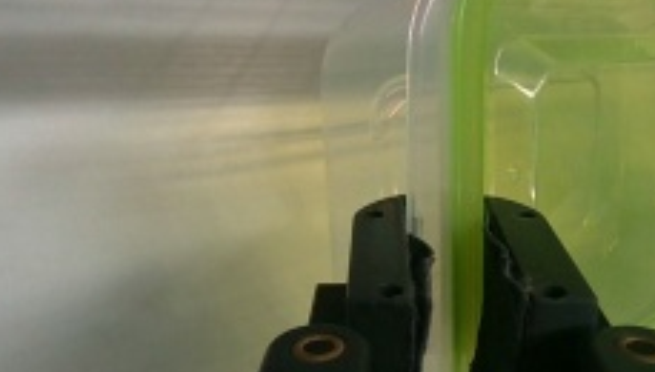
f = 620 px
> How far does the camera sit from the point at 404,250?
8.9cm
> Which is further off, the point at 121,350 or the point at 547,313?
The point at 121,350
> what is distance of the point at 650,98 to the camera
17.7cm
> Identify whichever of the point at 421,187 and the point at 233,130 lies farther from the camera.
The point at 233,130
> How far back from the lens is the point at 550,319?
7.3cm
